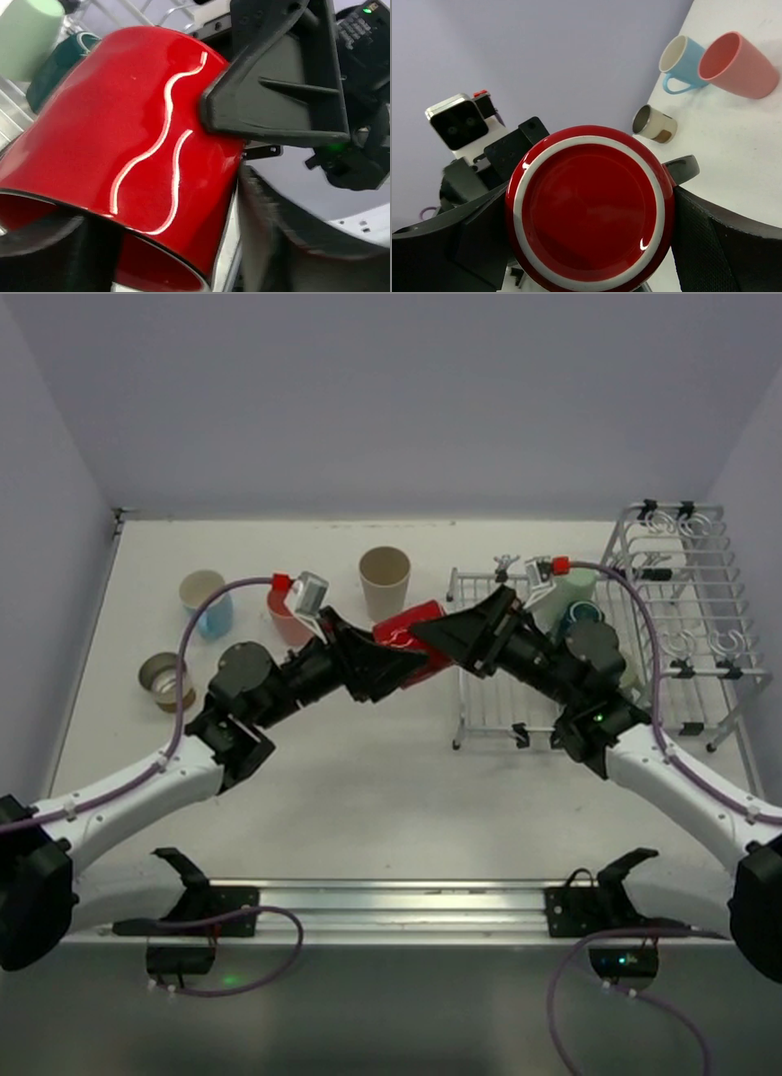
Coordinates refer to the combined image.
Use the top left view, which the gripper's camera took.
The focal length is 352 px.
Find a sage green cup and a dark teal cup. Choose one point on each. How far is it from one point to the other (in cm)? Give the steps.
Sage green cup: pixel (20, 32), depth ≈ 42.5 cm
Dark teal cup: pixel (56, 70), depth ≈ 42.2 cm
Gap in the image plane ≈ 6.6 cm
Depth gap = 42.5 - 42.2 = 0.3 cm
Distance = sqrt(gap in the image plane^2 + depth gap^2) = sqrt(6.6^2 + 0.3^2) = 6.6 cm
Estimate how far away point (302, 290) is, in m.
0.057
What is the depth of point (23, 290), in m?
0.067
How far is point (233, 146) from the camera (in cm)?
13.4
